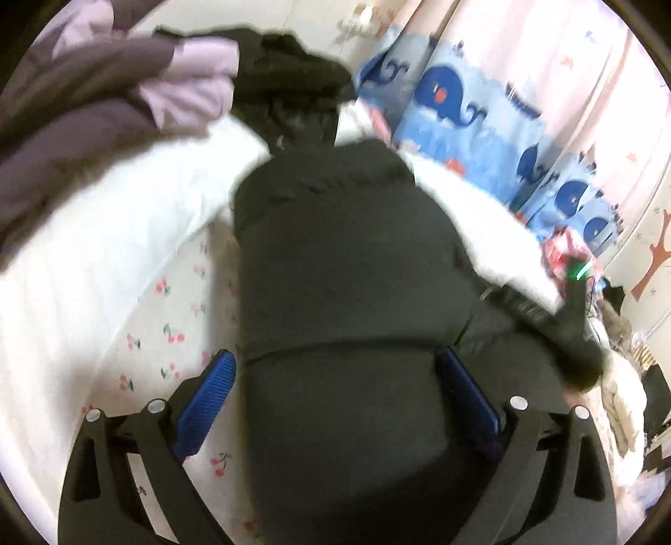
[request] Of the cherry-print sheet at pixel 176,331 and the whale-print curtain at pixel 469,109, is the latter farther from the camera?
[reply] yes
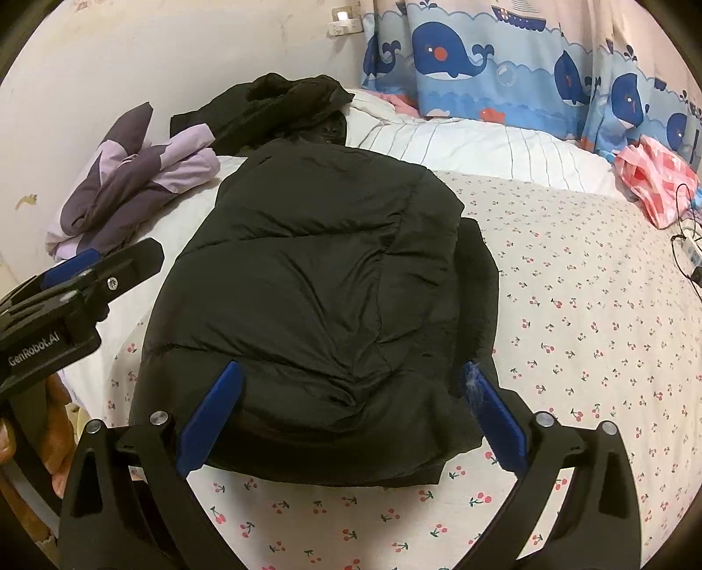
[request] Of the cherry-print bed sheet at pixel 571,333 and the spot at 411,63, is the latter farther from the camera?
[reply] yes
